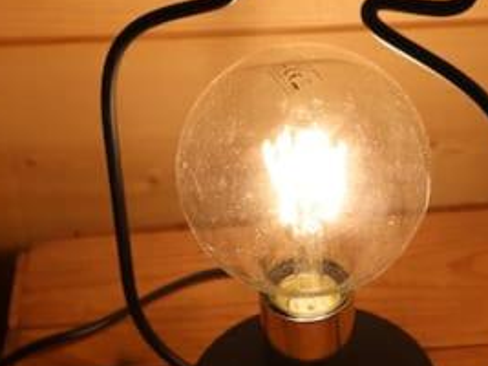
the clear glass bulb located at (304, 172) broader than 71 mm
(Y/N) Y
